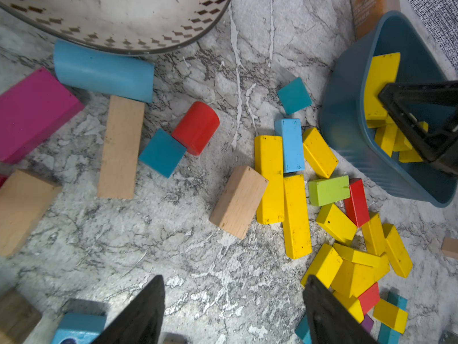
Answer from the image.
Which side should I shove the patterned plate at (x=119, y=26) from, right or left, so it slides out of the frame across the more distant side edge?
Left.
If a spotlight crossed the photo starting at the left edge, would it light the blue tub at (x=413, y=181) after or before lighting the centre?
After.
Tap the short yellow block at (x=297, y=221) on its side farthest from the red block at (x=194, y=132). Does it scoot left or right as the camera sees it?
Left.
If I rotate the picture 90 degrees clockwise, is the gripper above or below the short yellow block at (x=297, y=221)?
Above.
